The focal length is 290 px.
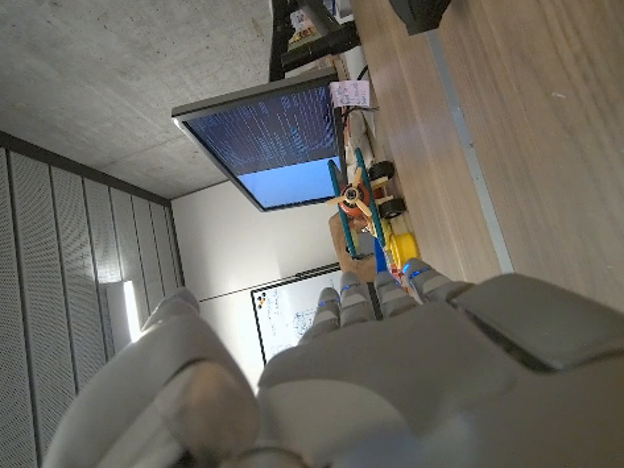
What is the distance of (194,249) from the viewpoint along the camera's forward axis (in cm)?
246.2

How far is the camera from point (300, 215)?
233.8 centimetres

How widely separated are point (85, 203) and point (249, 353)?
146.0 cm

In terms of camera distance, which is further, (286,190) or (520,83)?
(286,190)

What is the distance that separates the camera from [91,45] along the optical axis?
3.582 feet

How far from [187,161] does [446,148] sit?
2.048m

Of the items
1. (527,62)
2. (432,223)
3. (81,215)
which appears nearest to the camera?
(527,62)

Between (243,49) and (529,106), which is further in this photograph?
(243,49)

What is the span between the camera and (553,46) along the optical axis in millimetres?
156

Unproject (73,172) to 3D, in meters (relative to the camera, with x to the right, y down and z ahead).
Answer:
(-1.434, -0.340, 1.658)

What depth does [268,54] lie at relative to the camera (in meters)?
1.378

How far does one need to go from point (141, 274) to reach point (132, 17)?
1.466 meters

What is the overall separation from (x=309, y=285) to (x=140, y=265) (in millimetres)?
1210

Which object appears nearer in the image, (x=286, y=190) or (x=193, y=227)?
(x=286, y=190)

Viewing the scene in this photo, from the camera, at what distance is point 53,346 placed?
127.8cm

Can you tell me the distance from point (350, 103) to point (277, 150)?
24.9 cm

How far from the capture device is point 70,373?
4.322ft

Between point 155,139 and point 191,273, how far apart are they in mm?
1111

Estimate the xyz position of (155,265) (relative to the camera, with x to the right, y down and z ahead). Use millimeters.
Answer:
(-1206, 225, 2135)

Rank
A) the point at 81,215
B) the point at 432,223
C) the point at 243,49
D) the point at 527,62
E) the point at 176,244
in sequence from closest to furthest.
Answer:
the point at 527,62, the point at 432,223, the point at 243,49, the point at 81,215, the point at 176,244

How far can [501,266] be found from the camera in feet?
0.828

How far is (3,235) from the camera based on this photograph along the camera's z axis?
121.4 cm

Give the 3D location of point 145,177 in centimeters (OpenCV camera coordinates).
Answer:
(-122.1, -37.8, 206.5)
